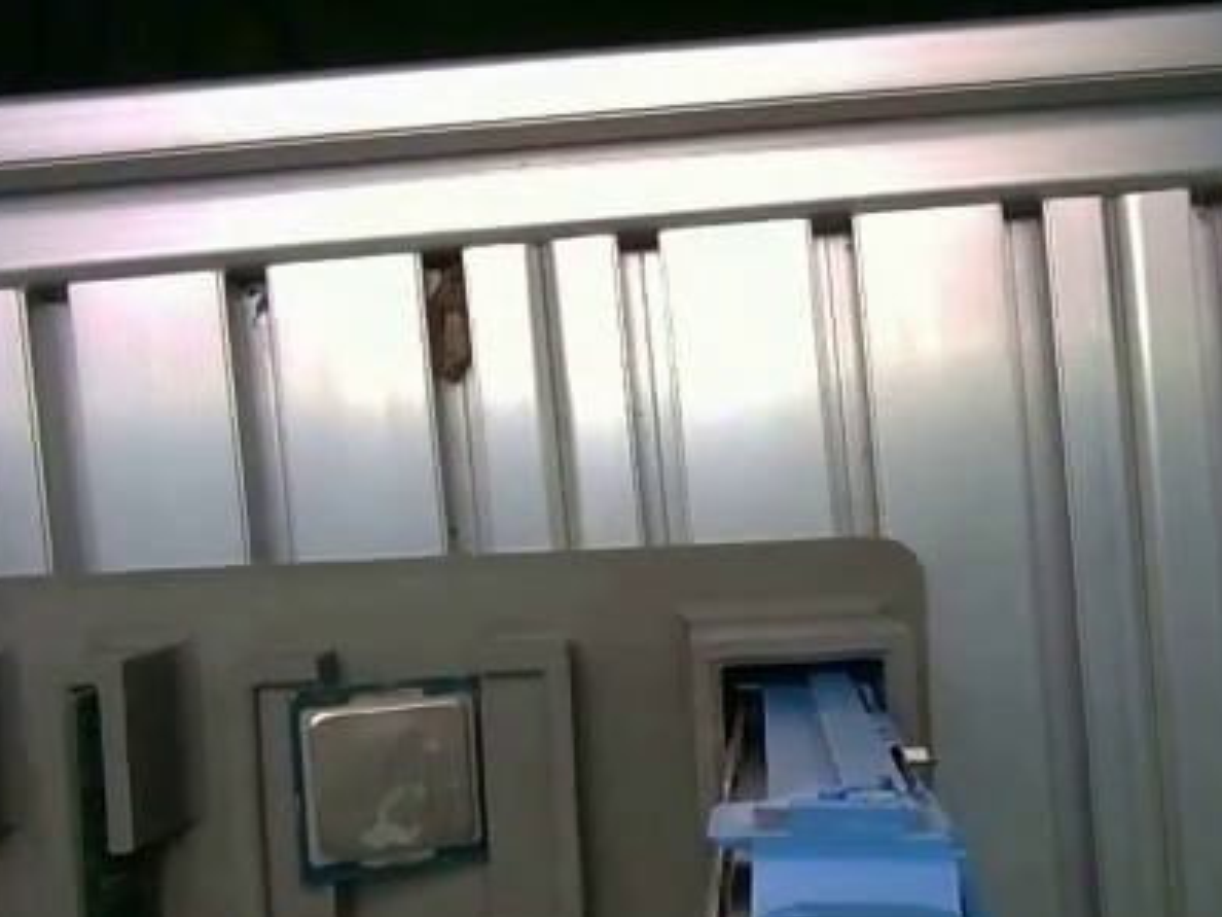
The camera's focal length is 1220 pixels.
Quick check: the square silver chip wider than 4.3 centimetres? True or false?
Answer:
False
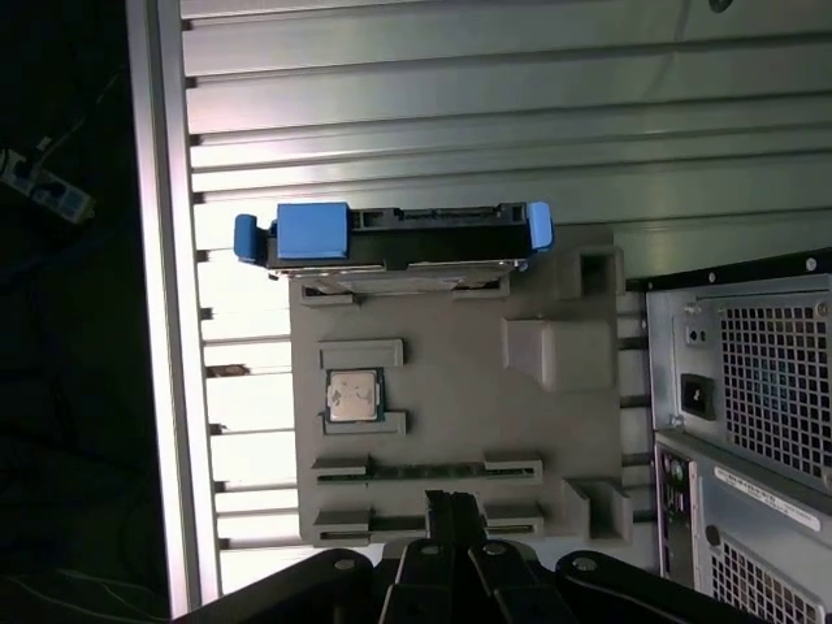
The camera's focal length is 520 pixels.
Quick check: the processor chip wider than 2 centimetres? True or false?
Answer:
True
